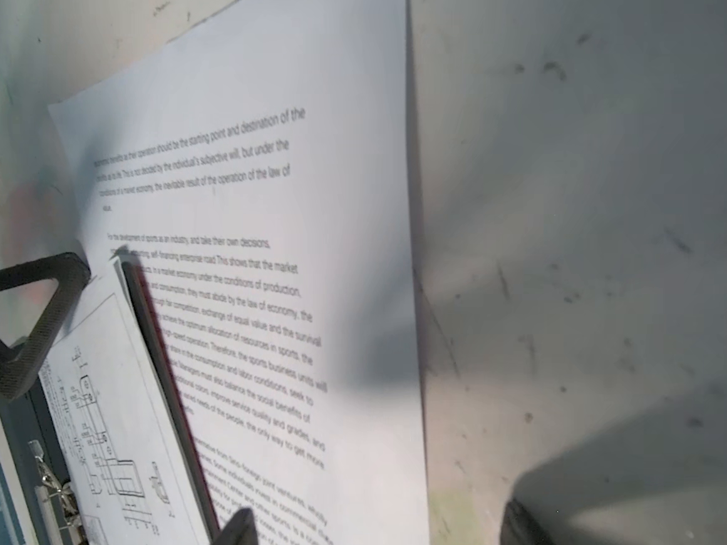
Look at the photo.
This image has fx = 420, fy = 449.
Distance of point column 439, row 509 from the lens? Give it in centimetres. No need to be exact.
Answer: 10 cm.
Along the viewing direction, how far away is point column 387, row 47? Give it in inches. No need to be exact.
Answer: 4 in.
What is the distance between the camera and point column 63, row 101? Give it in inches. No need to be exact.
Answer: 8 in.
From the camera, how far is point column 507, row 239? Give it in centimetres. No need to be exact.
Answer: 8 cm.
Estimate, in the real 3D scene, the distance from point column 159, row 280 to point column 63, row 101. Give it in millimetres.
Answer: 108 mm.
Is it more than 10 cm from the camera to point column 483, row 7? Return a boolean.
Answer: False
